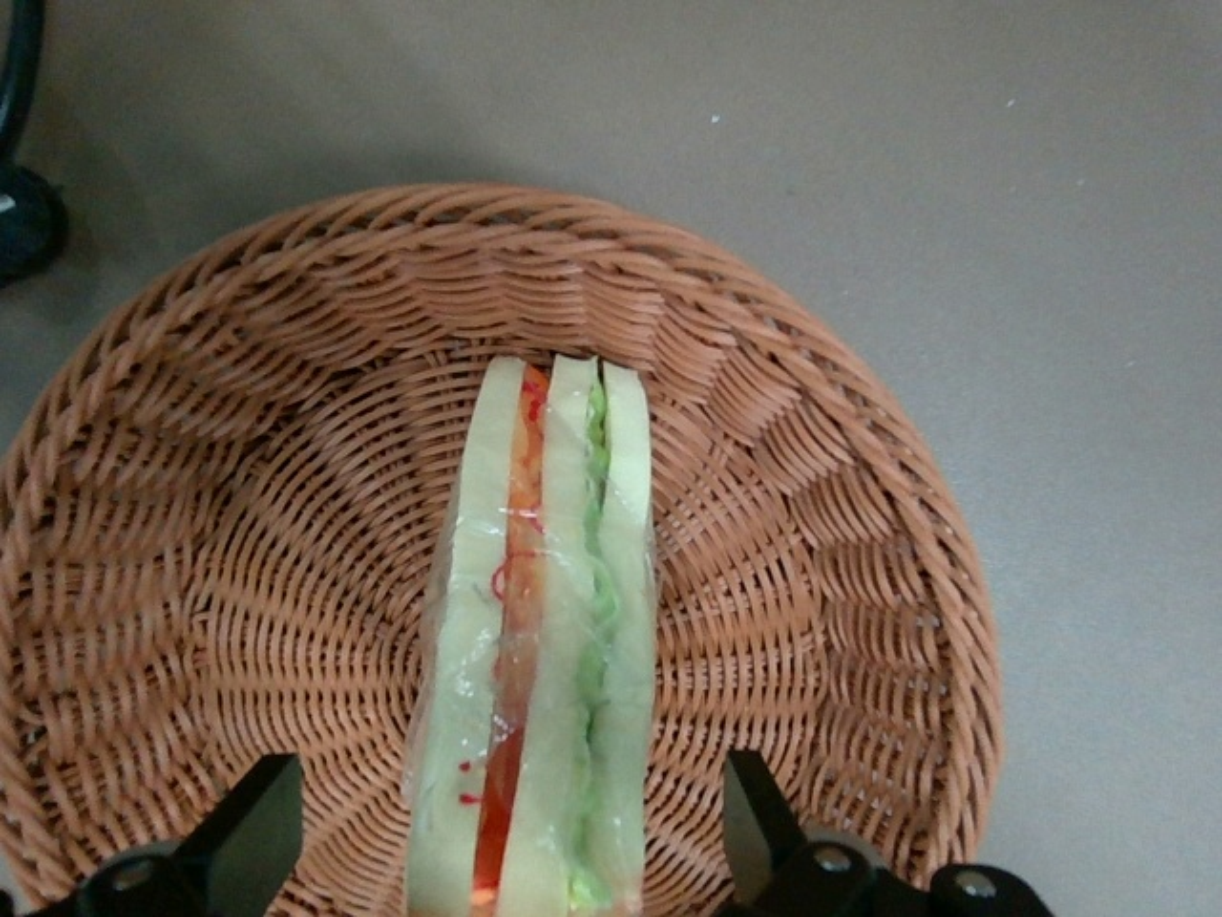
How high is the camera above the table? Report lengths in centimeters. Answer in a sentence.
It's 24.6 cm up.

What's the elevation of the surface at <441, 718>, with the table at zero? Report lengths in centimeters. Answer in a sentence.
It's 10.7 cm up.

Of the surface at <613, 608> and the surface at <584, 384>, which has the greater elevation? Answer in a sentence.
It's the surface at <613, 608>.

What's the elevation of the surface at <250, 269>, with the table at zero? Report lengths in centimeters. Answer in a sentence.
Its height is 5.6 cm.

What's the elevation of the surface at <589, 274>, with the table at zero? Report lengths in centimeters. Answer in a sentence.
Its height is 4.7 cm.

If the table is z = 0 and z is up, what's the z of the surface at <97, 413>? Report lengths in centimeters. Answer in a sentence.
It's 4.9 cm up.

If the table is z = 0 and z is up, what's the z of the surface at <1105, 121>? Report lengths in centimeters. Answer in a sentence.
Its height is 0.0 cm.

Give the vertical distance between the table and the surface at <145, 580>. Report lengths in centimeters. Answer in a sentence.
Its height is 2.3 cm.

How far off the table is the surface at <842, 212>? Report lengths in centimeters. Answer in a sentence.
It's 0.0 cm up.

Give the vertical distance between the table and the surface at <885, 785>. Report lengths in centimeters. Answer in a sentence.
Its height is 3.7 cm.

